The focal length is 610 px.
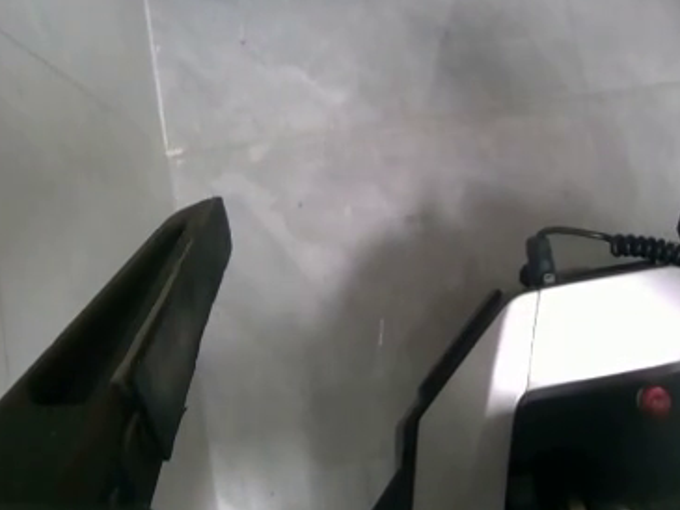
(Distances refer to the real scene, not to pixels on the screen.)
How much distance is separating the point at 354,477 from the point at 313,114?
48.7 centimetres

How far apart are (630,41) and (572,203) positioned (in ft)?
0.830

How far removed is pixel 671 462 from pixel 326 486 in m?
0.439

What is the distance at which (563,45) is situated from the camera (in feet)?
2.683

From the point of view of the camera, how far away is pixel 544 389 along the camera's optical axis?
52.9cm

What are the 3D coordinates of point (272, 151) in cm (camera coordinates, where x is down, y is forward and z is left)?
(-14.0, 83.2, 8.5)

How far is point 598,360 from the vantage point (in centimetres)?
52.7

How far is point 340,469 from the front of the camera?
805mm

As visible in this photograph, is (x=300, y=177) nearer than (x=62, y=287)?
No

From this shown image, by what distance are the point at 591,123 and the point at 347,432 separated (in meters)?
0.538

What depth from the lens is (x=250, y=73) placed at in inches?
32.98

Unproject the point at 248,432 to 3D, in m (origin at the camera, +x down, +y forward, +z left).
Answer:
(0.231, 0.814, 0.114)

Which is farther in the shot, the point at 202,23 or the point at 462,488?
the point at 202,23

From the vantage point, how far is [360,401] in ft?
2.644

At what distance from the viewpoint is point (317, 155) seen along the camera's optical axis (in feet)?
2.716

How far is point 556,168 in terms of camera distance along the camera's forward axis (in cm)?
80.7

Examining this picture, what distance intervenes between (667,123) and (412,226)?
0.392 m

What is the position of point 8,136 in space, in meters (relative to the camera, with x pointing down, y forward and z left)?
(-0.087, 0.474, 0.240)

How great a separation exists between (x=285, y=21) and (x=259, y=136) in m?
0.163

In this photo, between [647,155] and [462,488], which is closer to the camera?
[462,488]

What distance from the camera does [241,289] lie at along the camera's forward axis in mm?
824
